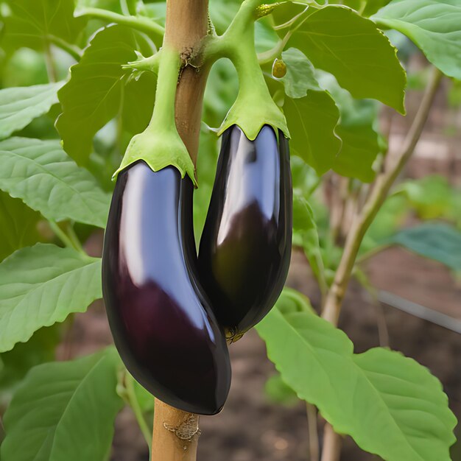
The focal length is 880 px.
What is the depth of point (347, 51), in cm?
62.9
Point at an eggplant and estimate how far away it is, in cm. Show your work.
Pixel: (162, 291)
Opposite edges: (133, 163), (188, 411)
Apparent span = √((188 − 133)² + (411 − 163)²) = 254 px
Actual span ≈ 15.0 cm
Depth = focal length × actual span ÷ apparent span = 880 × 15.0 ÷ 254 = 52.0 cm
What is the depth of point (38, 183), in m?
0.755
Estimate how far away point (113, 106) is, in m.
0.697
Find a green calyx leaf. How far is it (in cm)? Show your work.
Pixel: (162, 127)
Opposite edges: (156, 171), (169, 47)
Apparent span = √((169 − 156)² + (171 − 47)²) = 125 px
Actual span ≈ 7.6 cm
Depth = focal length × actual span ÷ apparent span = 880 × 7.6 ÷ 125 = 53.5 cm
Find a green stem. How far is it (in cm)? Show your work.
Pixel: (124, 20)
Opposite edges: (78, 9), (164, 30)
Apparent span = √((164 − 78)² + (30 − 9)²) = 89 px
Actual span ≈ 6.8 cm
Depth = focal length × actual span ÷ apparent span = 880 × 6.8 ÷ 89 = 67.2 cm
